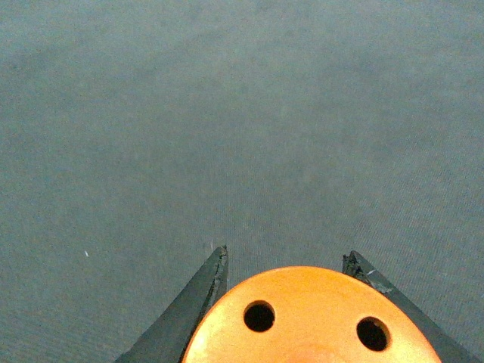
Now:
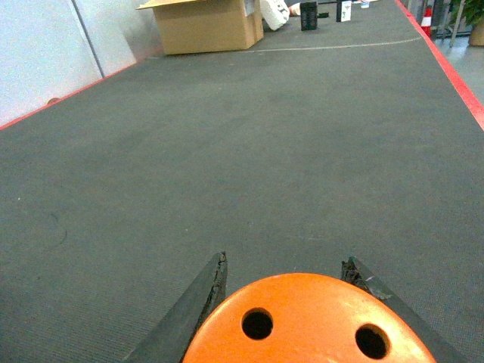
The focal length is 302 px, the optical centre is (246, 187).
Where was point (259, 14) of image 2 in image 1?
out of view
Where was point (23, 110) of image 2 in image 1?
out of view
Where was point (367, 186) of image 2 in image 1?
[425, 173]
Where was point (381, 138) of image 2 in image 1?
[434, 79]
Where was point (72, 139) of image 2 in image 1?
out of view
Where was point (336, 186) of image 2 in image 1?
[371, 170]
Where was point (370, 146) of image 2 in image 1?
[418, 93]
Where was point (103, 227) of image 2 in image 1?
out of view
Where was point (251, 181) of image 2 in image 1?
[219, 149]
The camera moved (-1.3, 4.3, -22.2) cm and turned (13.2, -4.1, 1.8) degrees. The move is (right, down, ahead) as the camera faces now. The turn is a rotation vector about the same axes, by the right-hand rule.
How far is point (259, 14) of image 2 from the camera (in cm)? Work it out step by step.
Same point in image 1: out of view, so can't triangulate
Estimated depth ≈ 149.0 cm
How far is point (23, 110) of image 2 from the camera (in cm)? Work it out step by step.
Same point in image 1: out of view, so can't triangulate
Estimated depth ≈ 105.4 cm
